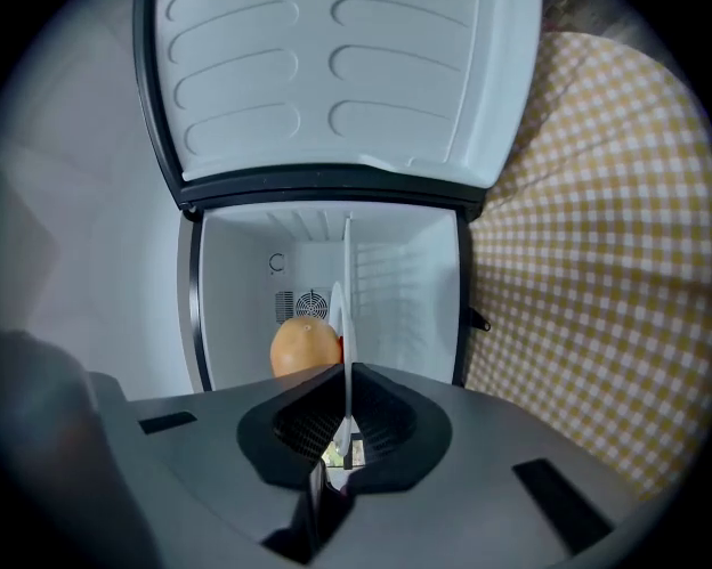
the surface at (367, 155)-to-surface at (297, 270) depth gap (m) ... 0.278
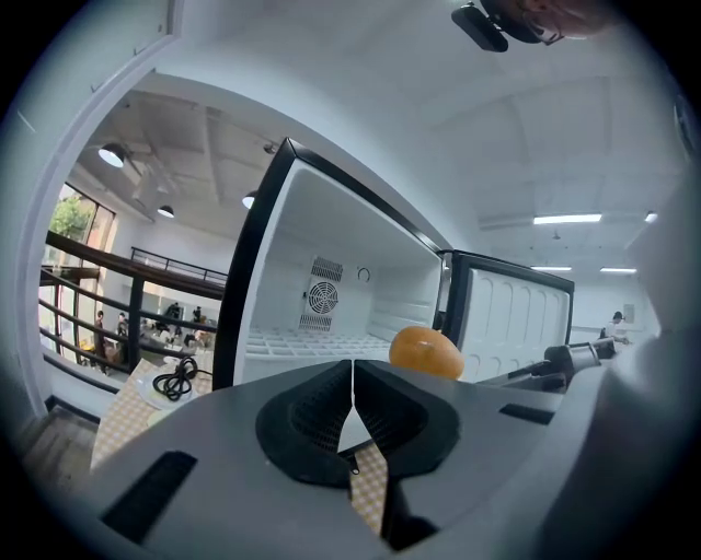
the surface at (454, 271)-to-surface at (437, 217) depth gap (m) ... 1.665
